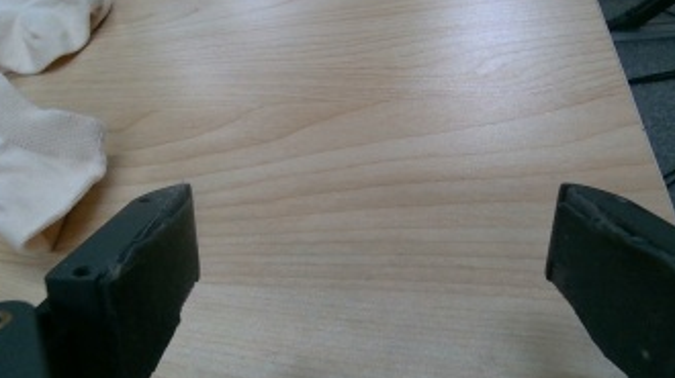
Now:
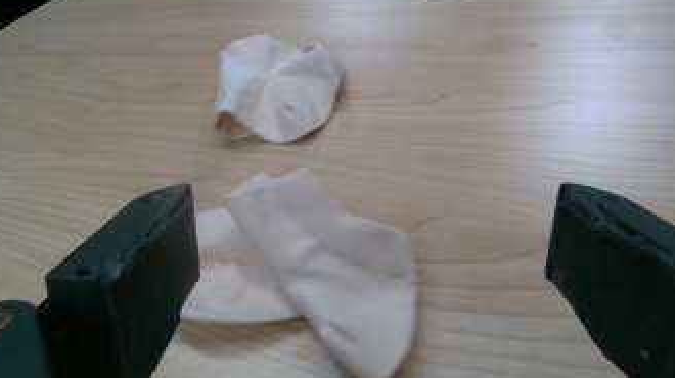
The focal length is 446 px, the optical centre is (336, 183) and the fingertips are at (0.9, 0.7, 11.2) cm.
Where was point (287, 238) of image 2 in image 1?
out of view
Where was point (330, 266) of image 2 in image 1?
[16, 159]
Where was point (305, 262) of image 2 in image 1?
out of view
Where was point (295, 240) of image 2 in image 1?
out of view
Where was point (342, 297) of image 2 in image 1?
[23, 184]
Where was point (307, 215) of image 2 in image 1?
out of view
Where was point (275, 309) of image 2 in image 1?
out of view
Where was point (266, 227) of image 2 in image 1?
out of view
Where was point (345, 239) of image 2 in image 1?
[32, 132]
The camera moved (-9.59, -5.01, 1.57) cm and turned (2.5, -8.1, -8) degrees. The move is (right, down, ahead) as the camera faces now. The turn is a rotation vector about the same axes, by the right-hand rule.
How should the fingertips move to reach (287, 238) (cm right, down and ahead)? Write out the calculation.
Match in image 1: out of view, so can't triangulate
Estimated depth: about 18.1 cm
Right of the camera = (x - centre x) * depth / focal length = (287 - 336) * 18.1 / 446 = -2.0 cm
Down from the camera = (y - centre y) * depth / focal length = (238 - 183) * 18.1 / 446 = 2.2 cm
Offset = (right, down, depth) - fingertips = (-2.0, 2.2, 18.1) - (0.9, 0.7, 11.2) = (-2.9, 1.5, 6.9) cm
Would closing now pinch that exact spot? no
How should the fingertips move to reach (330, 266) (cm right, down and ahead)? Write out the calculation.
Match in image 1: (16, 159)
Lens distortion: small
Corrected for the turn = (16, 159) rotated by (-2.5, 8.1, 8) degrees = (108, 143)
Parallax in x = 108 - 330 = -222 px
Pixels from centre = 108 - 336 = -228 px
Depth = (focal length * move right - pixels from centre * move ahead) / parallax = (446 * (-9.59) - (-228) * 1.57) / (-222) = (-4277.14 - (-357.96)) / (-222) = -3919.18 / (-222) = 17.7 cm
Right of the camera = (x - centre x) * depth / focal length = (330 - 336) * 17.7 / 446 = -0.2 cm
Down from the camera = (y - centre y) * depth / focal length = (266 - 183) * 17.7 / 446 = 3.3 cm
Offset = (right, down, depth) - fingertips = (-0.2, 3.3, 17.7) - (0.9, 0.7, 11.2) = (-1.1, 2.6, 6.5) cm
Would closing now pinch that exact spot? no
